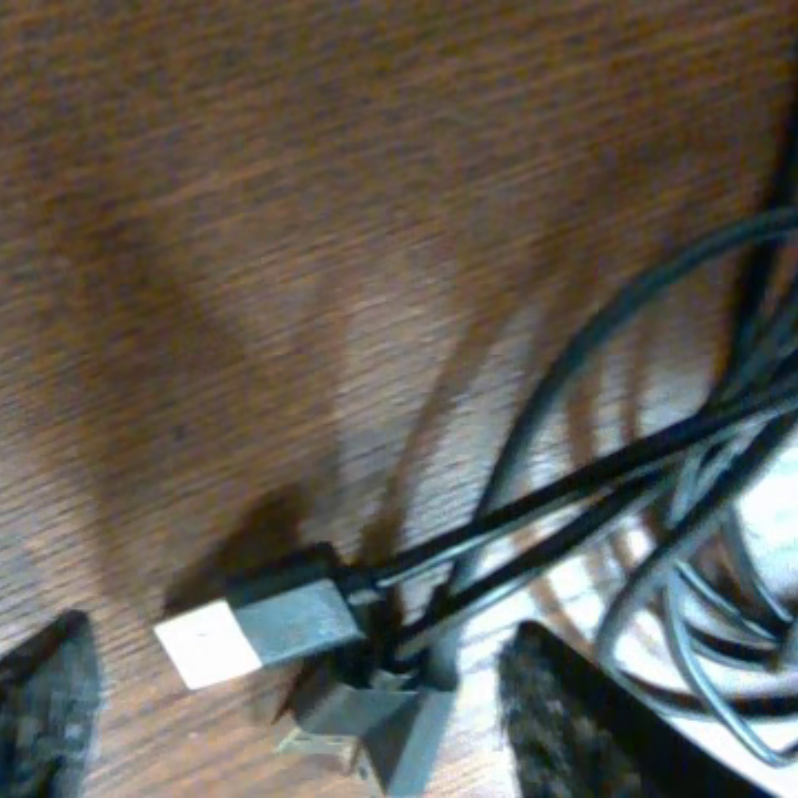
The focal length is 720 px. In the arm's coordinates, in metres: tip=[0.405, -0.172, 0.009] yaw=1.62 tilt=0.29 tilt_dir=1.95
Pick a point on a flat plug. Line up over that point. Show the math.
Flat plug: pixel (249, 635)
Spot straight below the gripper: (295, 617)
Offset right in the picture: about -0.006 m
Offset up in the picture: about -0.005 m
Picture right, in the arm's axes = (cos(yaw), sin(yaw)) = (cos(1.62), sin(1.62)) = (-0.049, 0.999)
Picture up, in the arm's axes = (-sin(yaw), cos(yaw)) = (-0.999, -0.049)
Move = offset right * picture right + offset up * picture up = -0.006 * (-0.049, 0.999) + (-0.005) * (-0.999, -0.049) = (0.005, -0.006) m
Goal = tip + move = (0.405, -0.172) + (0.005, -0.006) = (0.410, -0.178) m
Distance to move = sqrt(0.005^2 + (-0.006)^2) = 0.008 m
Lined up before moving (within 0.02 m)? 0.008 < 0.02, so yes
